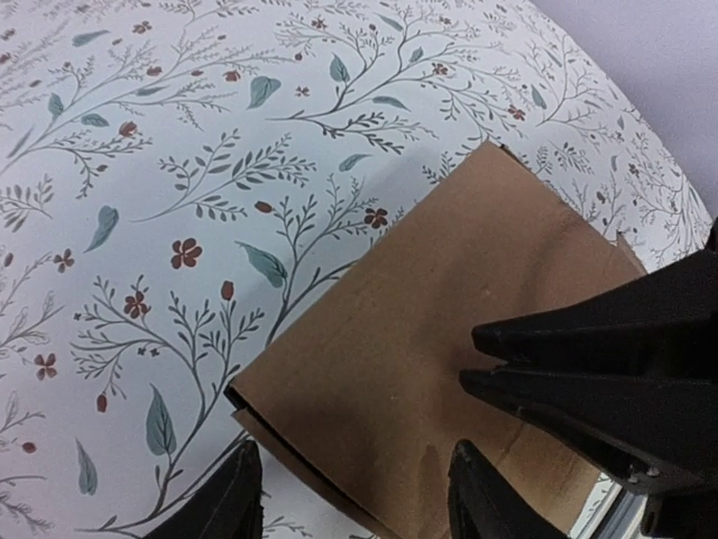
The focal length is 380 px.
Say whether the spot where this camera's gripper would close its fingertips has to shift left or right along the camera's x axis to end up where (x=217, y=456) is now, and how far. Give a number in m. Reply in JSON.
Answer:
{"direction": "left", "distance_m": 0.062}

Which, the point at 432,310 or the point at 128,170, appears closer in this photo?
the point at 432,310

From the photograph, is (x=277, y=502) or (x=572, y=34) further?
(x=572, y=34)

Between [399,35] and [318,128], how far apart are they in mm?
144

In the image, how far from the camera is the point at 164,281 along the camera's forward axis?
171mm

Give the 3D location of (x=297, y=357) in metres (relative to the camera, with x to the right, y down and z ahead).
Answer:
(-0.019, 0.032, 0.125)

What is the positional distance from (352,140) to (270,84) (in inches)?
2.73

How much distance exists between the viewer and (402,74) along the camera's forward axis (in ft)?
0.881

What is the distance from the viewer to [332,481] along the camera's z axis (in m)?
0.109

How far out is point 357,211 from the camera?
0.698 ft

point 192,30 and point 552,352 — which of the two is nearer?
point 552,352

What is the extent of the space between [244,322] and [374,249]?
74 mm

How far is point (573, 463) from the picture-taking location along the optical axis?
127mm

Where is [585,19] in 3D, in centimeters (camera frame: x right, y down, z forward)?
(33.6, -35.7, 41.2)

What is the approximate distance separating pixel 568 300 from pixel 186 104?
0.786 ft

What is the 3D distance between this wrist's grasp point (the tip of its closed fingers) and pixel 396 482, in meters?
0.031

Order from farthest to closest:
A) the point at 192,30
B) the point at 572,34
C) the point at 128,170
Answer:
1. the point at 572,34
2. the point at 192,30
3. the point at 128,170

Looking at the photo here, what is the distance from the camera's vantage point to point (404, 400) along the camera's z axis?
12.6 cm

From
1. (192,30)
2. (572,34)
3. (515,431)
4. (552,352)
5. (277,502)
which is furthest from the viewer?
(572,34)

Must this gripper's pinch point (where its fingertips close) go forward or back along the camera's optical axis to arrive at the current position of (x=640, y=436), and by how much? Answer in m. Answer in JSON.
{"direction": "back", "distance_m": 0.031}

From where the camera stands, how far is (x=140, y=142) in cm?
19.3

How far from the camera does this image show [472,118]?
0.888 feet

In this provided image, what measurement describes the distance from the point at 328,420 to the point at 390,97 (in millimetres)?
221

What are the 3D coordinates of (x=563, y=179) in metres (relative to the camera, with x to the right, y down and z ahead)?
(0.170, -0.069, 0.276)

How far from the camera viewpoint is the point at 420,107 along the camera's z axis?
259 mm

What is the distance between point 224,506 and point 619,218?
35.3cm

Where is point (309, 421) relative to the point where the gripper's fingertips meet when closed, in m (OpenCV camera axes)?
(-0.015, -0.001, 0.024)
